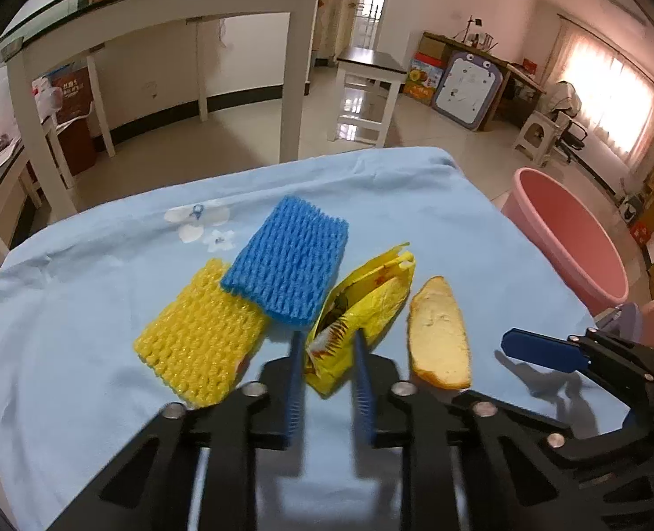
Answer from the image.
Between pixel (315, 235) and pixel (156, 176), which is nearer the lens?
pixel (315, 235)
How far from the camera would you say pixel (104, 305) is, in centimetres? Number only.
13.2
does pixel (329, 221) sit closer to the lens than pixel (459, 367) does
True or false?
false
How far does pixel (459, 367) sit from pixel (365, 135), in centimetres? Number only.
149.2
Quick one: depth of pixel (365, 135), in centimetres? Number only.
138.6
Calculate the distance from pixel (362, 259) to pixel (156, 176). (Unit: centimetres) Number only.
118.4
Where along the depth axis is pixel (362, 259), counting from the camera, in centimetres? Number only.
18.4
